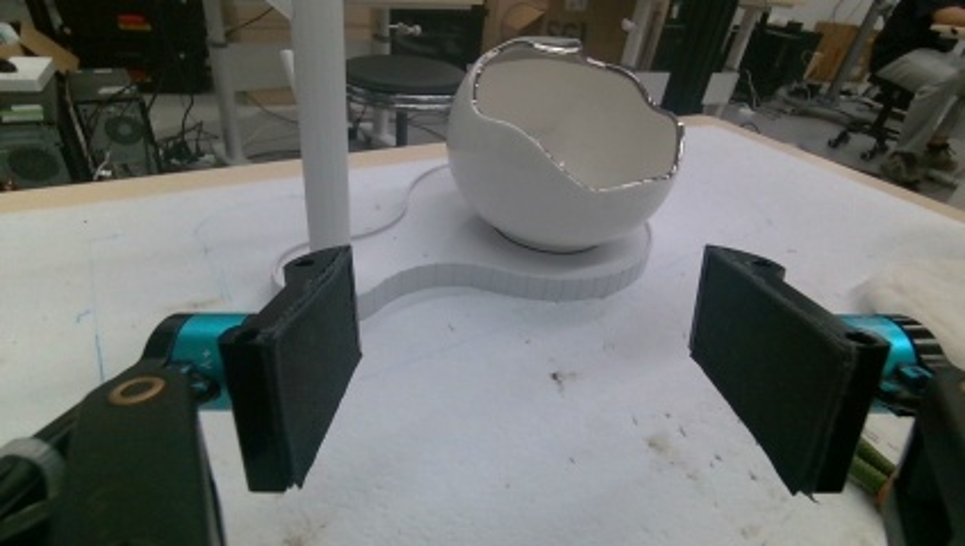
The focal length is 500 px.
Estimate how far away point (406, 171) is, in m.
0.39
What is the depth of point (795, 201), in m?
0.46
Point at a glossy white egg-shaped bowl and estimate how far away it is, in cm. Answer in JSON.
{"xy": [565, 144], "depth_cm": 34.1}
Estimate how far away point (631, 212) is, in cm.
26.3
